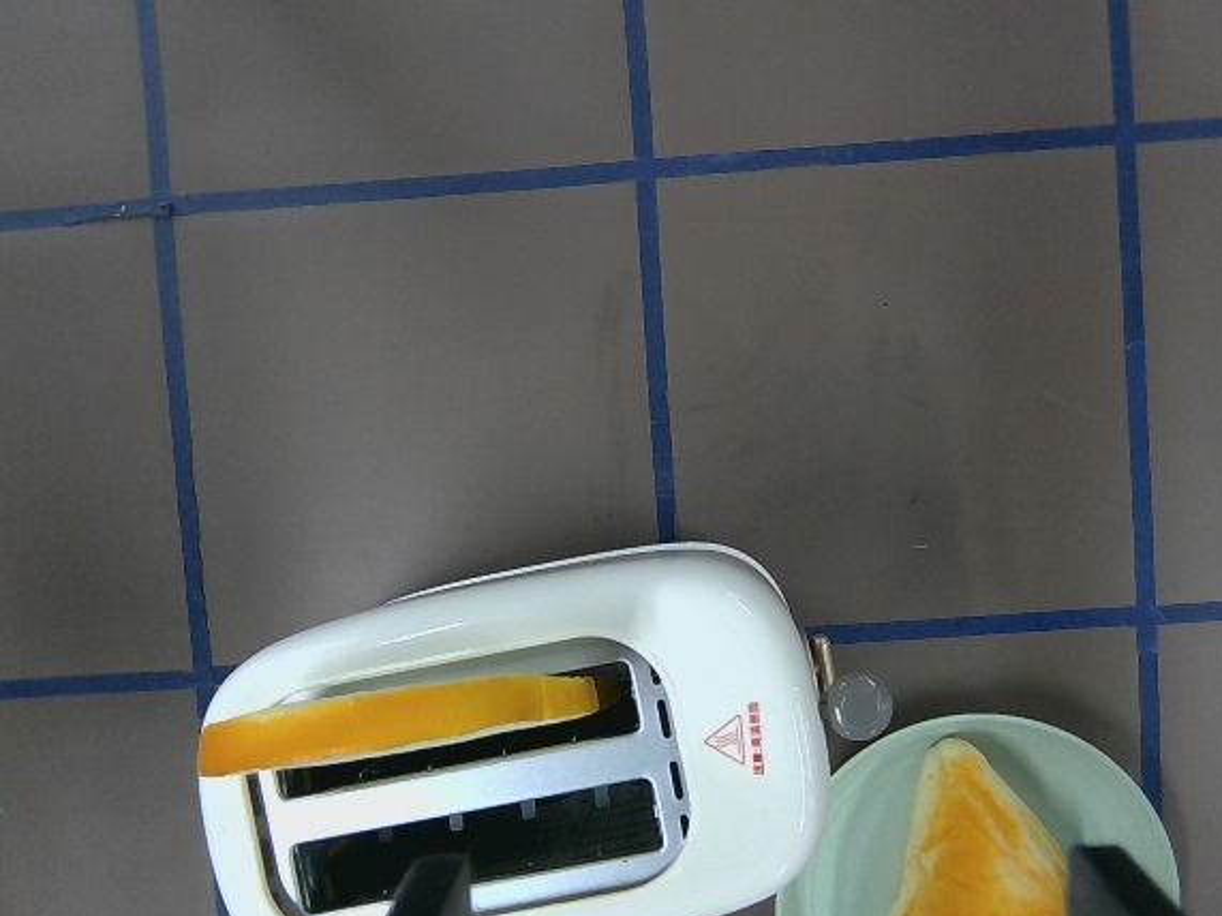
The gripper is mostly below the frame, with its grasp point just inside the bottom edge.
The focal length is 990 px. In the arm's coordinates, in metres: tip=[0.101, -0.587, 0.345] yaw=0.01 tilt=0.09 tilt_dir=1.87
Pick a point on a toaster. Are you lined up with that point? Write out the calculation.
Toaster: at (739, 645)
Spot straight below the gripper: (740, 679)
Gap right in the picture ≈ 0.000 m
Gap up in the picture ≈ 0.012 m
Picture right, in the arm's axes = (cos(yaw), sin(yaw)) = (cos(0.01), sin(0.01)) = (1.000, 0.010)
Picture up, in the arm's axes = (-sin(yaw), cos(yaw)) = (-0.010, 1.000)
Move = gap right × picture right + gap up × picture up = 0.000 × (1.000, 0.010) + 0.012 × (-0.010, 1.000) = (0.000, 0.012) m
Target = tip + move = (0.101, -0.587) + (0.000, 0.012) = (0.101, -0.575) m
Distance to move = √(0.000² + 0.012²) = 0.012 m
Lined up (within 0.02 m)? 0.012 < 0.02, so yes
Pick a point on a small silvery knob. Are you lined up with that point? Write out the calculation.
Small silvery knob: at (861, 703)
Spot straight below the gripper: (740, 679)
Gap right in the picture ≈ 0.044 m
Gap up in the picture ≈ -0.011 m
Picture right, in the arm's axes = (cos(yaw), sin(yaw)) = (cos(0.01), sin(0.01)) = (1.000, 0.010)
Picture up, in the arm's axes = (-sin(yaw), cos(yaw)) = (-0.010, 1.000)
Move = gap right × picture right + gap up × picture up = 0.044 × (1.000, 0.010) + (-0.011) × (-0.010, 1.000) = (0.044, -0.011) m
Target = tip + move = (0.101, -0.587) + (0.044, -0.011) = (0.145, -0.598) m
Distance to move = √(0.044² + (-0.011)²) = 0.045 m
Lined up (within 0.02 m)? 0.045 ≥ 0.02, so no
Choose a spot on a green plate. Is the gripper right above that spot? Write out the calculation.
Green plate: at (846, 902)
Spot straight below the gripper: (740, 679)
Gap right in the picture ≈ 0.057 m
Gap up in the picture ≈ -0.147 m
Picture right, in the arm's axes = (cos(yaw), sin(yaw)) = (cos(0.01), sin(0.01)) = (1.000, 0.010)
Picture up, in the arm's axes = (-sin(yaw), cos(yaw)) = (-0.010, 1.000)
Move = gap right × picture right + gap up × picture up = 0.057 × (1.000, 0.010) + (-0.147) × (-0.010, 1.000) = (0.058, -0.146) m
Target = tip + move = (0.101, -0.587) + (0.058, -0.146) = (0.159, -0.733) m
Distance to move = √(0.058² + (-0.146)²) = 0.157 m
Lined up (within 0.02 m)? 0.157 ≥ 0.02, so no
